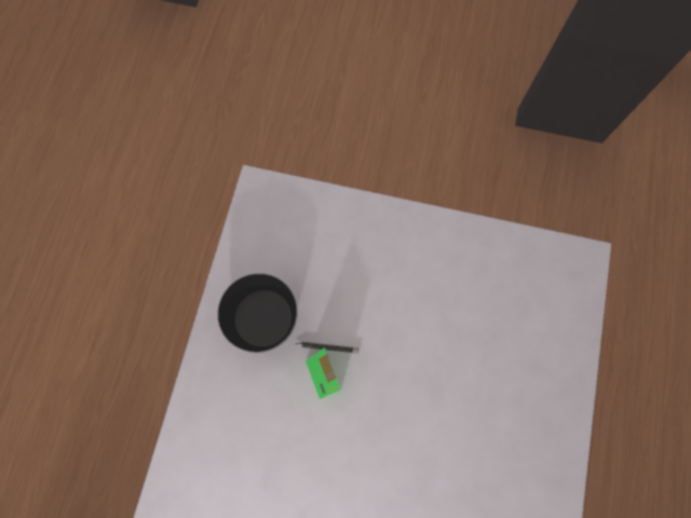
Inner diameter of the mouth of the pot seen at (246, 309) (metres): 0.167 meters
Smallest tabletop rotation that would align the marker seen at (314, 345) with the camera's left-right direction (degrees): 6 degrees
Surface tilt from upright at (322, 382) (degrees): 27 degrees
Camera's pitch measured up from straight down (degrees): 16 degrees
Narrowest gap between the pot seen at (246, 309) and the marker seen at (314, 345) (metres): 0.024 meters
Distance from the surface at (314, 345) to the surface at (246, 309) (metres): 0.177 meters
